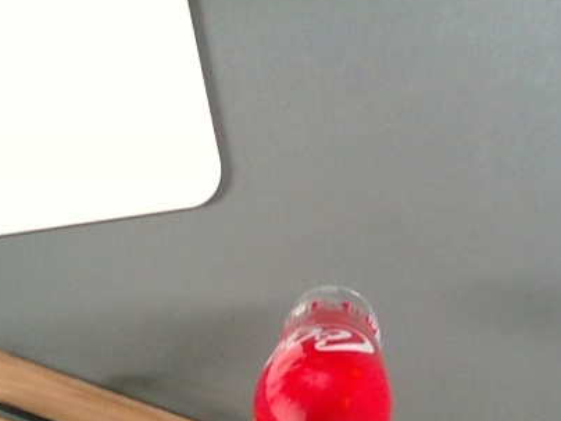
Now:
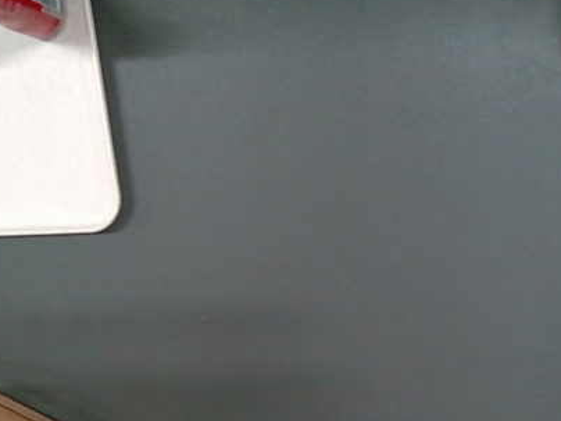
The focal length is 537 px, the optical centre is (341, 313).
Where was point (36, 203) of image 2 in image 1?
[130, 182]
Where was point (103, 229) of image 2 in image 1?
[202, 203]
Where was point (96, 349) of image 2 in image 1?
[199, 329]
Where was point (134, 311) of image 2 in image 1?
[238, 286]
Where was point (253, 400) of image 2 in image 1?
hidden
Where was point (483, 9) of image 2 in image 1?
out of view
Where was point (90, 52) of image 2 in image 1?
[181, 14]
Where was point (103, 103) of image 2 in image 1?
[197, 68]
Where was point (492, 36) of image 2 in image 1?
out of view
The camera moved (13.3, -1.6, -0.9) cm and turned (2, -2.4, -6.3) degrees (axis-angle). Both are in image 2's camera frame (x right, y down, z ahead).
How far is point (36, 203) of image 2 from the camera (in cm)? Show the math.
In image 1: (130, 182)
Lens distortion: small
Without the rotation = (130, 182) rotated by (-2, 2.4, 6.3) degrees = (171, 183)
Disparity in x = 171 - 36 = 135 px
Pixels from centre = 171 - 341 = -170 px
Depth = (focal length × move right - pixels from centre × move ahead) / disparity = (537 × 13.3 - (-170) × (-0.9)) / 135 = (7142.1 - 153) / 135 = 6989.1 / 135 = 51.8 cm
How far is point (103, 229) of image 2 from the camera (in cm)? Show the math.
In image 1: (202, 203)
Lens distortion: small
Without the rotation = (202, 203) rotated by (-2, 2.4, 6.3) degrees = (238, 210)
Disparity in x = 238 - 103 = 135 px
Pixels from centre = 238 - 341 = -103 px
Depth = (focal length × move right - pixels from centre × move ahead) / disparity = (537 × 13.3 - (-103) × (-0.9)) / 135 = (7142.1 - 92.7) / 135 = 7049.4 / 135 = 52.2 cm
